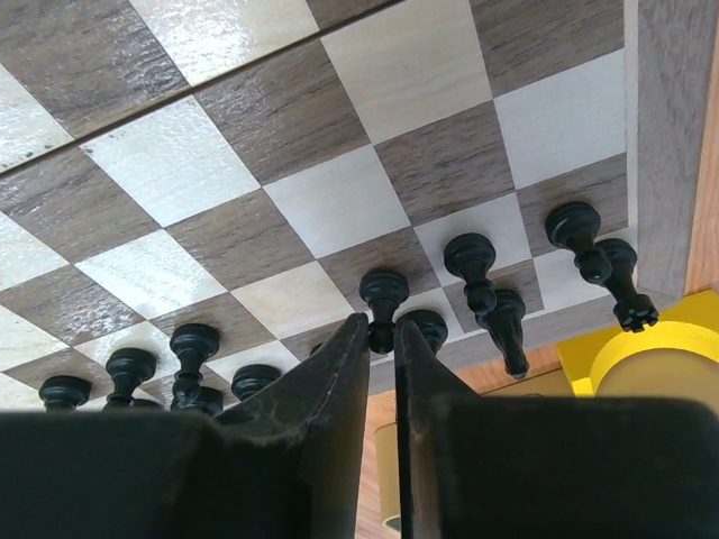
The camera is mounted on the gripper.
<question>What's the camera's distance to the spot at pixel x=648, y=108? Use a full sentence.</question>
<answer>The depth of the spot at pixel x=648, y=108 is 11.4cm.</answer>
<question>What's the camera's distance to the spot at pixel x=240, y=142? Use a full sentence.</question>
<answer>The depth of the spot at pixel x=240, y=142 is 11.7cm.</answer>
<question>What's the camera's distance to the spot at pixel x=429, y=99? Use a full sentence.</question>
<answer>The depth of the spot at pixel x=429, y=99 is 11.0cm.</answer>
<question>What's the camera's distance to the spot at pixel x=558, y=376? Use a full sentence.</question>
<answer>The depth of the spot at pixel x=558, y=376 is 24.7cm.</answer>
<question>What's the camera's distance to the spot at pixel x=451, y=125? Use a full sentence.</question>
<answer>The depth of the spot at pixel x=451, y=125 is 11.5cm.</answer>
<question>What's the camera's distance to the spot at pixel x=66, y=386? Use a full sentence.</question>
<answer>The depth of the spot at pixel x=66, y=386 is 18.1cm.</answer>
